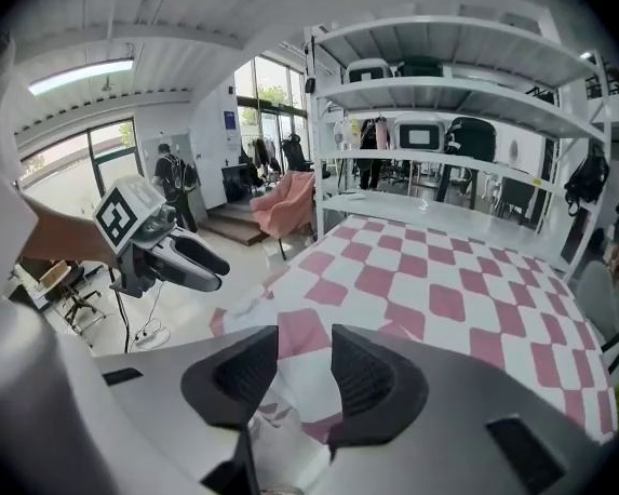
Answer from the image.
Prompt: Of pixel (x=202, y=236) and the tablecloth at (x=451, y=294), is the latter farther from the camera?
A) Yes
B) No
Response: B

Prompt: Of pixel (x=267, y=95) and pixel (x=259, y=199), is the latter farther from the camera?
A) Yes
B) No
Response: B

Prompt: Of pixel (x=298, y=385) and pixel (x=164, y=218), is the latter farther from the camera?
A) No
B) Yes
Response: B

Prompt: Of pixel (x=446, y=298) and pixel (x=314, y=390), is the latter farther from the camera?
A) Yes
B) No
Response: B

